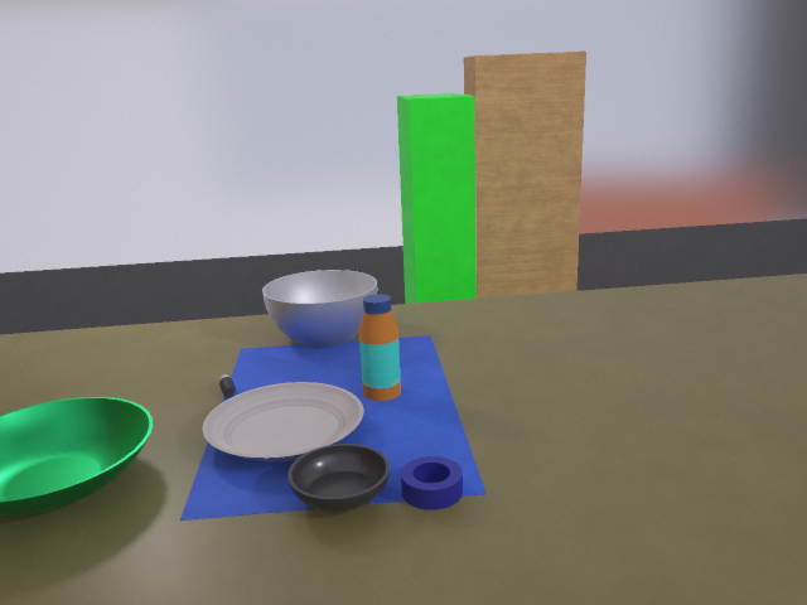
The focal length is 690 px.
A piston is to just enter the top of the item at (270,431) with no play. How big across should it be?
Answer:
About 5.8 in
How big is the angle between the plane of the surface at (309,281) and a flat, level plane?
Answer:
About 82 degrees
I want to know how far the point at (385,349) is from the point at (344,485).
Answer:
About 7.3 in
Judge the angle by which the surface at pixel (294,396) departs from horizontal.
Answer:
About 37 degrees
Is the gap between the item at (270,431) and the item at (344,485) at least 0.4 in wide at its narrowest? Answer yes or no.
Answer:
No
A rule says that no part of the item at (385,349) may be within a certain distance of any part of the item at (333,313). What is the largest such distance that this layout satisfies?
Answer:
About 4.0 in
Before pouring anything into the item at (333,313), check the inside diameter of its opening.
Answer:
About 5.9 in
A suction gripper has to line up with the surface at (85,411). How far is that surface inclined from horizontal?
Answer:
About 54 degrees
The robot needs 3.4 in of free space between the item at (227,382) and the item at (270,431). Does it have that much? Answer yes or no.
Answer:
No
